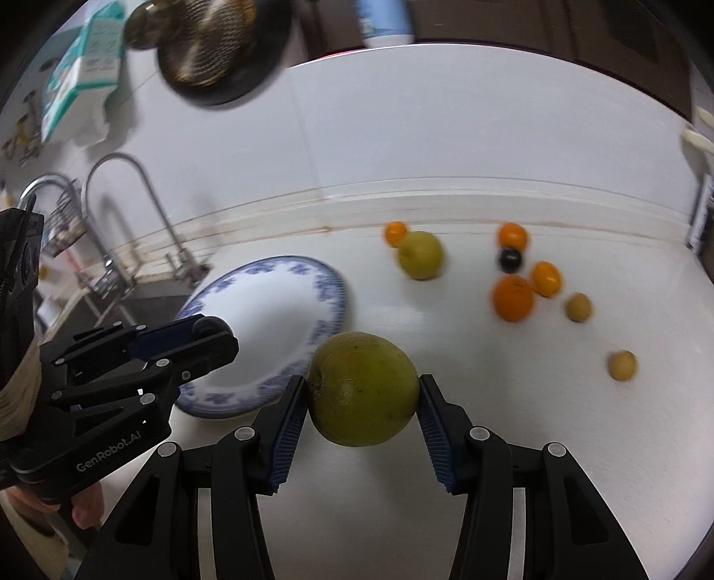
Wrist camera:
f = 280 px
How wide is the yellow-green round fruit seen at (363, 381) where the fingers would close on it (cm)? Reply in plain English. Edge to edge, the yellow-green round fruit seen at (363, 381) spans 4.2 centimetres.
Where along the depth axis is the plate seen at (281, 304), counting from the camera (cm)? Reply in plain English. The plate seen at (281, 304) has a depth from the camera of 28.2 centimetres.
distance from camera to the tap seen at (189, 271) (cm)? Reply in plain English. Looking through the camera, the tap seen at (189, 271) is about 37.7 centimetres away.
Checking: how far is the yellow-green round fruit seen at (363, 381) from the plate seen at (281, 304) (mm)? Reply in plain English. Straight-line distance, the yellow-green round fruit seen at (363, 381) to the plate seen at (281, 304): 208 millimetres.
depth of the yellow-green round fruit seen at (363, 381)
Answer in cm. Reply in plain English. The yellow-green round fruit seen at (363, 381) appears at a camera distance of 9.5 centimetres.
